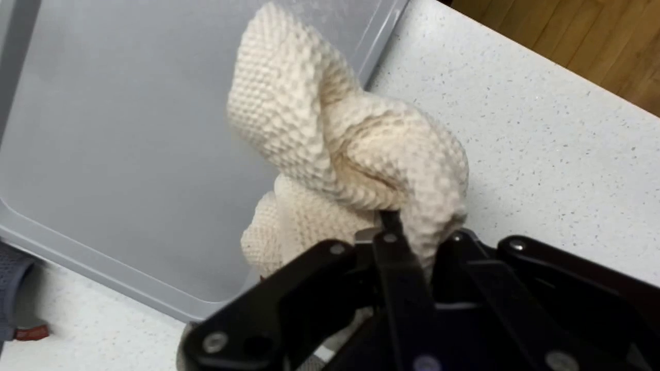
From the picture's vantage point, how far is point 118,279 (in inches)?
14.65

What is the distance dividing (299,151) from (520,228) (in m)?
0.287

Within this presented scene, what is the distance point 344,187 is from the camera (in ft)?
0.484

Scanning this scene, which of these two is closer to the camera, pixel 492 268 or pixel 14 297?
pixel 492 268

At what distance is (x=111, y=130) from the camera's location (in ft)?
1.152

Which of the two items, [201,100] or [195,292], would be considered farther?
[195,292]

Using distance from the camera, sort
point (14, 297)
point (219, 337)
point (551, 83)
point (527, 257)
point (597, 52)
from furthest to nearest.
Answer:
point (597, 52) > point (14, 297) > point (551, 83) > point (527, 257) > point (219, 337)

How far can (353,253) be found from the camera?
4.68 inches

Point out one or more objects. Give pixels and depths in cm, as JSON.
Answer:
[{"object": "cloth", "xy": [289, 98], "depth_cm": 13.4}, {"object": "tray", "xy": [129, 128], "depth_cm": 35.0}]

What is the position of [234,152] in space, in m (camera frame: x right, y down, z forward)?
(-0.092, -0.027, 0.349)

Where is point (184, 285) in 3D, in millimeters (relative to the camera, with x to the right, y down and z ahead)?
(-150, 106, 381)

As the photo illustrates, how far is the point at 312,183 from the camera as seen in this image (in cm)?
15.0

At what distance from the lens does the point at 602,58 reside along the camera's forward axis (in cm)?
112.5

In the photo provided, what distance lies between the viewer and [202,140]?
1.144 feet

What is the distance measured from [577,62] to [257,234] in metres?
1.276

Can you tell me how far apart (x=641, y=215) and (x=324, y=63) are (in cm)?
35.8

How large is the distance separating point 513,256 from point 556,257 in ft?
0.039

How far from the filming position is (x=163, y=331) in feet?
1.305
